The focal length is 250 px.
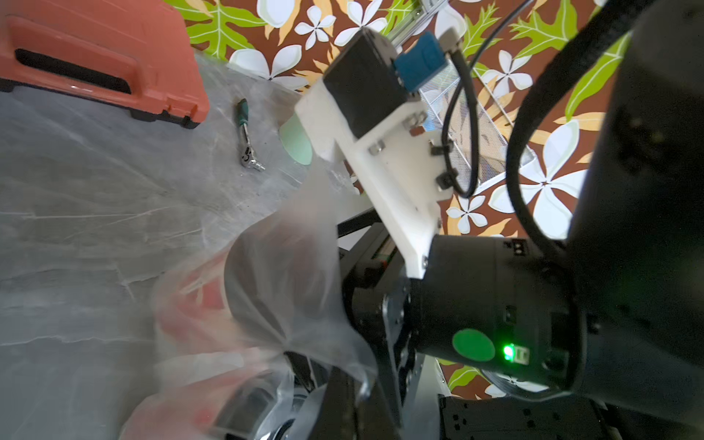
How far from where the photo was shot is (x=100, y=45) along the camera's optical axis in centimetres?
28.3

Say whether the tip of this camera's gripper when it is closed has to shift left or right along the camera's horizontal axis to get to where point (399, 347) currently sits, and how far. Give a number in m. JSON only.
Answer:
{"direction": "right", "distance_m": 0.021}

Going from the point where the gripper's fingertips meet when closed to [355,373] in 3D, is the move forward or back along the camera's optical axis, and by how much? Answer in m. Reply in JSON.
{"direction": "back", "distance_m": 0.018}

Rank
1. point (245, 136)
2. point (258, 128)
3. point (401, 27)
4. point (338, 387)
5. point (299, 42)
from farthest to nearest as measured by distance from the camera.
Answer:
point (401, 27), point (299, 42), point (258, 128), point (245, 136), point (338, 387)

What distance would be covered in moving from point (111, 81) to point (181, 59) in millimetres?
100

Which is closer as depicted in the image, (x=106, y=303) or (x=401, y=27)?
(x=106, y=303)

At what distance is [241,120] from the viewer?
47.2 cm

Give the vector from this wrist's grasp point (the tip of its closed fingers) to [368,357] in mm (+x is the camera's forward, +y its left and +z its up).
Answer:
(-10, -6, 5)

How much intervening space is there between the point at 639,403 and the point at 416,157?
0.369ft

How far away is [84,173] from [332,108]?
33.6 centimetres

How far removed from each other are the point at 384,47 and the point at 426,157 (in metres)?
0.048

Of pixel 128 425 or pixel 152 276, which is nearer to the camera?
pixel 128 425

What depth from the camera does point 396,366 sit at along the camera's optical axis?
0.102 metres

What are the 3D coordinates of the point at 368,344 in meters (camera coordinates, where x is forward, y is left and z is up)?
(0.094, -0.007, -0.045)

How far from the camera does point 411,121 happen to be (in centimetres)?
10.3

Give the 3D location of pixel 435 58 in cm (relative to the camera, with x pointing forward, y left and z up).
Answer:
(9.4, -3.2, 5.7)

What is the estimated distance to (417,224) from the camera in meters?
0.116

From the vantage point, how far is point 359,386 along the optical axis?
7.2cm

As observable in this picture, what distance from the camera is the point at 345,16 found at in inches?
22.87

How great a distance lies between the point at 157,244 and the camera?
301 millimetres

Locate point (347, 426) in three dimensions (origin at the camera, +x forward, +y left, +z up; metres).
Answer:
(0.060, 0.001, -0.048)

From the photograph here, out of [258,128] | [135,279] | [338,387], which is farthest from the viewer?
[258,128]

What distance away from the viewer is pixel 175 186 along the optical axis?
0.345 m

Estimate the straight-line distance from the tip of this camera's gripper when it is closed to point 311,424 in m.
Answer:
0.039

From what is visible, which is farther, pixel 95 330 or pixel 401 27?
pixel 401 27

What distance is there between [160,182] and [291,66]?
463 mm

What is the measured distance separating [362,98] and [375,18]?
0.680 metres
